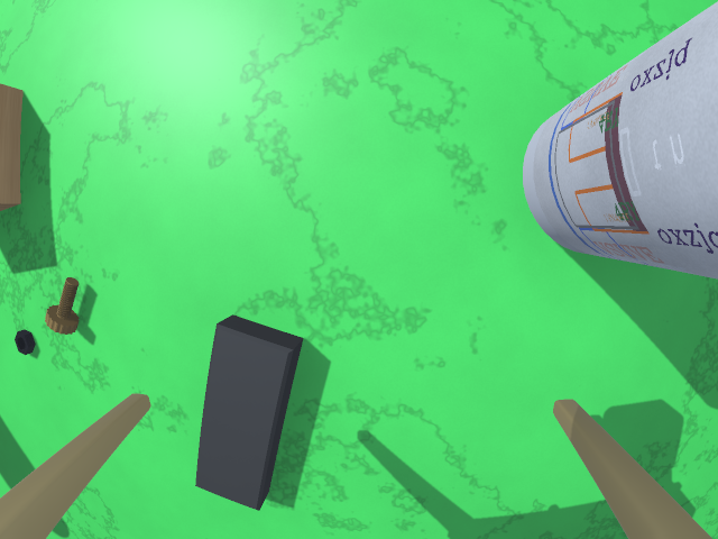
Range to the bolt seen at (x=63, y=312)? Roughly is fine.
Approximately 18 centimeters.
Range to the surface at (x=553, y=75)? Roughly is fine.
Approximately 15 centimeters.
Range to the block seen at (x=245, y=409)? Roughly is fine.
Approximately 16 centimeters.
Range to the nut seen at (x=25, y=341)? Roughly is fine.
Approximately 19 centimeters.
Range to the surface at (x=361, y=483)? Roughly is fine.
Approximately 18 centimeters.
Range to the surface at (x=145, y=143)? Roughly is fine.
Approximately 17 centimeters.
